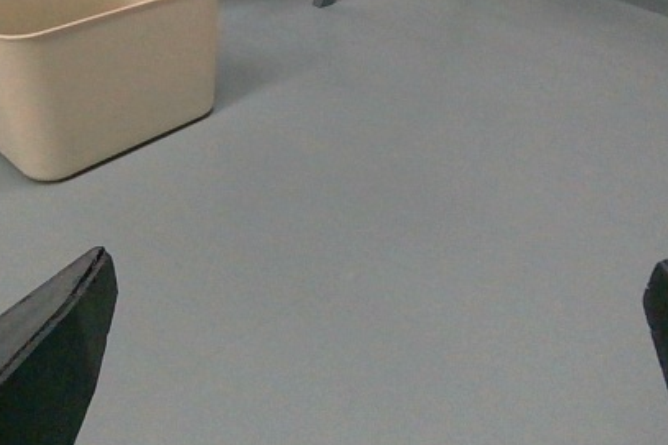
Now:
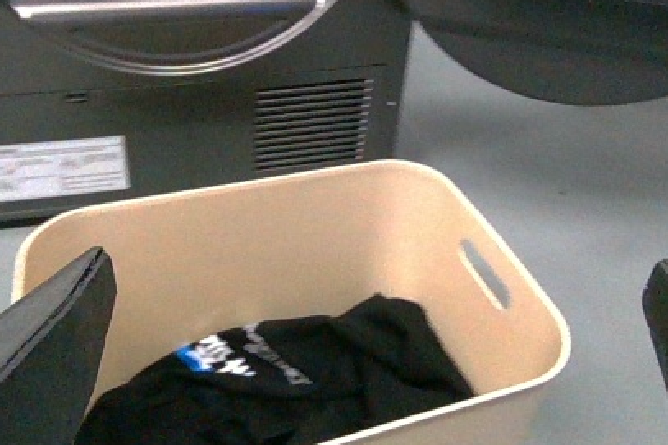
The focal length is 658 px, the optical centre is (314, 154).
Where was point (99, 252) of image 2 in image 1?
on the gripper
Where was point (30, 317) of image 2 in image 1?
on the gripper
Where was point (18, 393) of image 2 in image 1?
on the gripper
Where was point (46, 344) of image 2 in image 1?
on the gripper
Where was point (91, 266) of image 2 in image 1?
on the gripper
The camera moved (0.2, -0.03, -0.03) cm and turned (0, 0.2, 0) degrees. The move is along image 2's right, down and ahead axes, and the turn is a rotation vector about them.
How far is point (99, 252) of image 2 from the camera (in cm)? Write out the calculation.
In image 1: it moves with the camera, so can't triangulate
Estimated depth ~ 9.8 cm
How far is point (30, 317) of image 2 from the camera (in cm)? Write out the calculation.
In image 1: it moves with the camera, so can't triangulate
Estimated depth ~ 8.1 cm
